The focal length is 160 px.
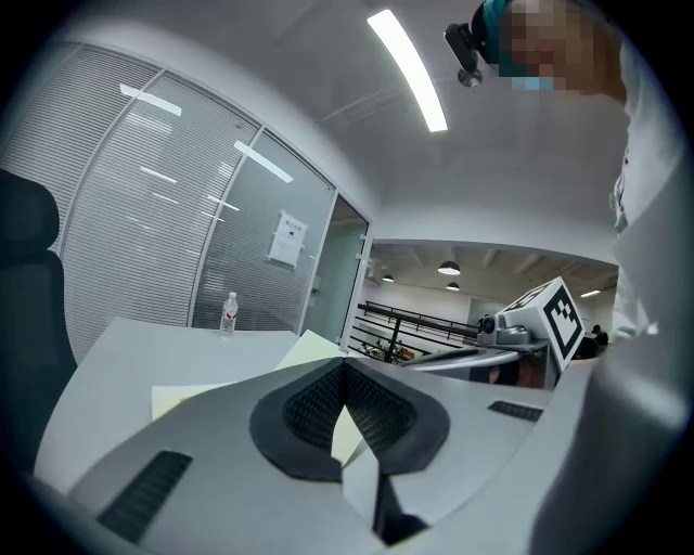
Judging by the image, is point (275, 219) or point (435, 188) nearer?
point (275, 219)

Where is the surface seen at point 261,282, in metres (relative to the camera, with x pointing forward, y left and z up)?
(1.339, 0.725, -0.033)

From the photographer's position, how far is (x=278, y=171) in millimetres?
1284

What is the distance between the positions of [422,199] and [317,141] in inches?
66.96

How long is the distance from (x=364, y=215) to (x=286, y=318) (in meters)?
1.809

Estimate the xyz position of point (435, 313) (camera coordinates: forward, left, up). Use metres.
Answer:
(5.330, -3.220, -1.258)

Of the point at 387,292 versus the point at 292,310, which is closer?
the point at 292,310

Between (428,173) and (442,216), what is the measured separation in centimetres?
89.3

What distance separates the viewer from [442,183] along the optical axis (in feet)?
6.856

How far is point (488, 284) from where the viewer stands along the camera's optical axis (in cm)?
439.2

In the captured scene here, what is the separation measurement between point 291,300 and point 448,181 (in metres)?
2.768

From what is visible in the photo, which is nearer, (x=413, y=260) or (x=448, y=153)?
(x=448, y=153)

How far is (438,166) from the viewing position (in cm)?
217.9

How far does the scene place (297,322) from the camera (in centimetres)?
168.8

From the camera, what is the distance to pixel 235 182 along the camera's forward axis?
1027 millimetres

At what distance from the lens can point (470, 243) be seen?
1746mm

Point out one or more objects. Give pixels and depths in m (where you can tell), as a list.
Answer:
- open yellow folder (308, 348): 0.460 m
- bottle (228, 315): 0.636 m
- desk (142, 348)

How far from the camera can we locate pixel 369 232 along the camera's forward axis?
252.5 cm
